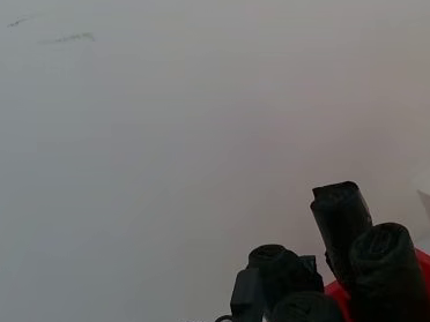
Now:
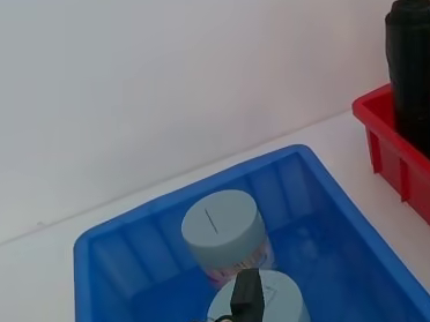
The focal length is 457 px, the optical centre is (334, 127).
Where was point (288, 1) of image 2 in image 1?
[185, 243]
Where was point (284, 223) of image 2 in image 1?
out of view
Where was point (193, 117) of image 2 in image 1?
out of view
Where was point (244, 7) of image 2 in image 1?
[140, 259]
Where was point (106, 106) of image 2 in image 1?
out of view
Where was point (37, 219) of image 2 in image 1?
out of view
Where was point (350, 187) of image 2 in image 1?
out of view
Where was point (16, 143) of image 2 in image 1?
out of view
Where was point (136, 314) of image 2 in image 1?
out of view
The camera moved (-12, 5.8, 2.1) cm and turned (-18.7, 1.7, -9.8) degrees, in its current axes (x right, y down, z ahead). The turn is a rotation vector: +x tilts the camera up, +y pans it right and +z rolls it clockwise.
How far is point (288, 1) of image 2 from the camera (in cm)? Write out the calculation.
Same point in image 1: (185, 243)
Lens distortion: small
With the camera's turn undone = (185, 243) rotated by (18.7, -1.7, 9.8) degrees = (168, 65)
Shift in x = 168 - 288 = -120 px
Pixels from centre = 168 - 334 = -166 px
Depth = (focal length * move right - pixels from centre * move ahead) / shift = (457 * (-12) - (-166) * 2.1) / (-120) = (-5484 - (-348.6)) / (-120) = -5135.4 / (-120) = 42.8 cm
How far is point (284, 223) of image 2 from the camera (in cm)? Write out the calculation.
Same point in image 1: out of view, so can't triangulate
Depth by eye ~ 38.1 cm
